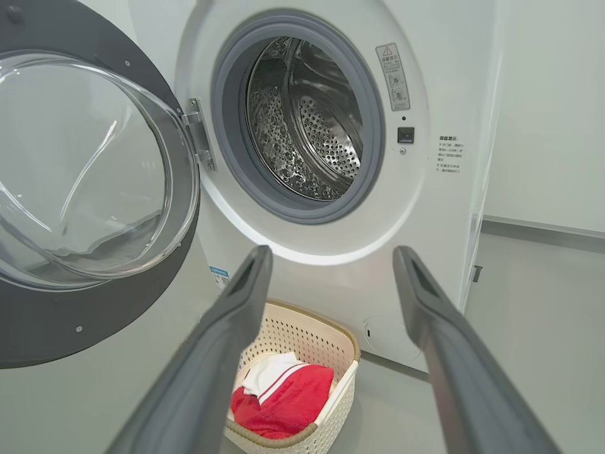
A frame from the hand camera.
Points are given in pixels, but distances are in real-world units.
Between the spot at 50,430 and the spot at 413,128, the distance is 87.9 cm.
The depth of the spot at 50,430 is 59.9 cm.
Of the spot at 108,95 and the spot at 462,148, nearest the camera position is the spot at 462,148.
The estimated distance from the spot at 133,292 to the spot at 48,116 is 27.6 cm.
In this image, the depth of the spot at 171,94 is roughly 57.9 cm.
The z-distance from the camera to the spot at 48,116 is 45.4 cm.
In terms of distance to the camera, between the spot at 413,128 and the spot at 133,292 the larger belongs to the spot at 133,292.
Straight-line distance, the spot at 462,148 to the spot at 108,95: 52.4 cm.
